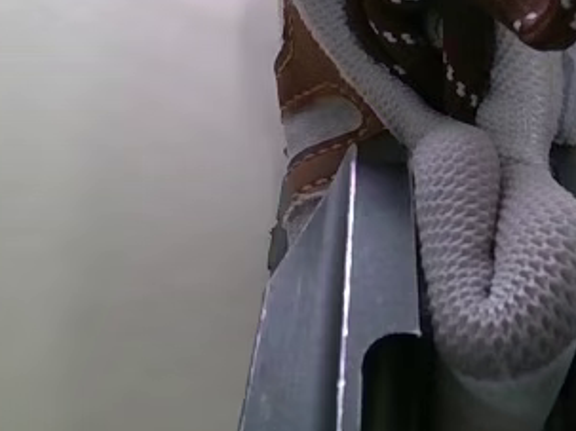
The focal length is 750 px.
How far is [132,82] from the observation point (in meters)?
0.150

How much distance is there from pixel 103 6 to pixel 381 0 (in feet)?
0.346

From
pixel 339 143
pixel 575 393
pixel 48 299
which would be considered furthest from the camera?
pixel 48 299

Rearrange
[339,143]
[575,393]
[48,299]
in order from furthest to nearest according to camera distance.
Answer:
[48,299] > [339,143] > [575,393]

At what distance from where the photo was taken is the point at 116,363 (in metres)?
0.123

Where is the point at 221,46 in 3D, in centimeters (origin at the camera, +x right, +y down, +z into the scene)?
(-1.3, -3.5, 15.1)

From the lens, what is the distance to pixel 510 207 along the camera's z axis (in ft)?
0.216

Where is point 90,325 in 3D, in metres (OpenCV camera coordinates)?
(-0.031, 0.017, 0.126)

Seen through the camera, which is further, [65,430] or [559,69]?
[65,430]

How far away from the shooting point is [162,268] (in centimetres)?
12.9

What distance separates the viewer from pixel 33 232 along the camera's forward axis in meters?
0.137

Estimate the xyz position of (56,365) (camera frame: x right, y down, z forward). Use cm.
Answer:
(-3.6, 2.3, 12.4)

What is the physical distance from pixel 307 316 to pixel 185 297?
0.065m

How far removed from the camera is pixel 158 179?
13.8 cm

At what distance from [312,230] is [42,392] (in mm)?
69

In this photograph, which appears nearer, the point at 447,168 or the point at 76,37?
the point at 447,168

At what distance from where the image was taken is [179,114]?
14.4 centimetres

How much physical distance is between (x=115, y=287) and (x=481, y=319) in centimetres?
8.1

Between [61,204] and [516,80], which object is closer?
[516,80]

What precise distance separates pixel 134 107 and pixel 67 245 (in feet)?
0.099

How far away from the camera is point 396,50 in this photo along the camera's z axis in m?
0.074

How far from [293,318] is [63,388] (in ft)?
0.230

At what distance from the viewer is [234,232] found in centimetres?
13.0
